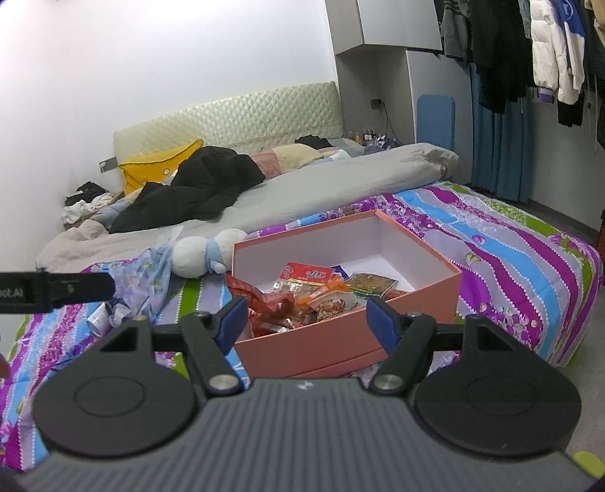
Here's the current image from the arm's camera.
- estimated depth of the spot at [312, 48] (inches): 74.7
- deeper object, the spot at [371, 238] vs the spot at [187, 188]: spot at [187, 188]
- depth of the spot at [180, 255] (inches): 24.5
